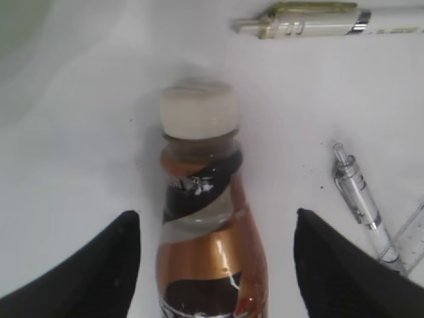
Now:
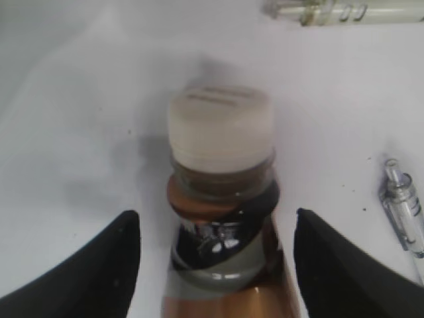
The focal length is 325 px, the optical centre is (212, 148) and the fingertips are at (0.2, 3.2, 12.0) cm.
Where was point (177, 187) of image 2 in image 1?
[167, 154]
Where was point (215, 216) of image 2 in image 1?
[194, 171]
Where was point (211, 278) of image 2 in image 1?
[194, 222]
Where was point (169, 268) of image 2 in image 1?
[162, 224]
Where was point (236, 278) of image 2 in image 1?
[212, 221]
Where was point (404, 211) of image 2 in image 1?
[352, 186]
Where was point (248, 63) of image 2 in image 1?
[220, 67]
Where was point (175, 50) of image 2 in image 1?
[164, 57]
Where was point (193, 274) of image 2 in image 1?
[180, 221]
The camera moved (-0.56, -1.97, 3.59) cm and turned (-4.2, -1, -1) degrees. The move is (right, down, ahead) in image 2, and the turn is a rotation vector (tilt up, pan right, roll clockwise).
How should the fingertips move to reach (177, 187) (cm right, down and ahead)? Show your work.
In image 1: (167, 154)
Lens distortion: small
Without the rotation = (167, 154) rotated by (4.2, 1, 1) degrees = (173, 129)
Shift in y = 129 − 187 = -58 px
Pixels from centre = 129 − 148 = -19 px
Depth = (focal length × move down − pixels from centre × move ahead) ÷ shift = (325 × (-1.97) − (-19) × 3.59) ÷ (-58) = (-640.25 − (-68.21)) ÷ (-58) = -572.04 ÷ (-58) = 9.9 cm
Right of the camera = (x − centre x) × depth ÷ focal length = (177 − 212) × 9.9 ÷ 325 = -1.1 cm
Down from the camera = (y − centre y) × depth ÷ focal length = (187 − 148) × 9.9 ÷ 325 = 1.2 cm
Offset = (right, down, depth) − fingertips = (-1.1, 1.2, 9.9) − (0.2, 3.2, 12.0) = (-1.3, -2.0, -2.1) cm
Between the fingers? no
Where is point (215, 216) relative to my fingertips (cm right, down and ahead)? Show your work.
In image 1: (194, 171)
Lens distortion: small
Without the rotation = (194, 171) rotated by (4.2, 1, 1) degrees = (200, 147)
Shift in y = 147 − 216 = -69 px
Pixels from centre = 147 − 148 = -1 px
Depth = (focal length × move down − pixels from centre × move ahead) ÷ shift = (325 × (-1.97) − (-1) × 3.59) ÷ (-69) = (-640.25 − (-3.59)) ÷ (-69) = -636.66 ÷ (-69) = 9.2 cm
Right of the camera = (x − centre x) × depth ÷ focal length = (215 − 212) × 9.2 ÷ 325 = 0.1 cm
Down from the camera = (y − centre y) × depth ÷ focal length = (216 − 148) × 9.2 ÷ 325 = 1.9 cm
Offset = (right, down, depth) − fingertips = (0.1, 1.9, 9.2) − (0.2, 3.2, 12.0) = (-0.1, -1.3, -2.8) cm
Between the fingers? no
